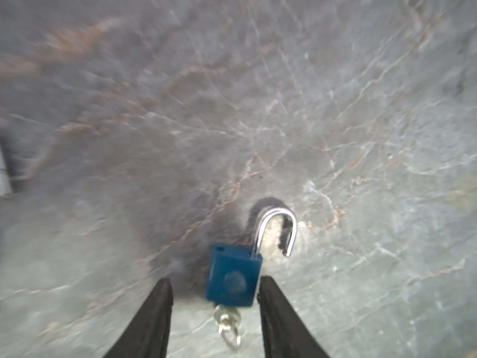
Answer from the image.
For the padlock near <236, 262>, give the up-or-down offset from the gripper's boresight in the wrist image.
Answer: Up 0.9 centimetres.
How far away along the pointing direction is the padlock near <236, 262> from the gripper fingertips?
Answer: Roughly 0.8 centimetres.
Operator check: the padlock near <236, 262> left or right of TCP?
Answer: Right.
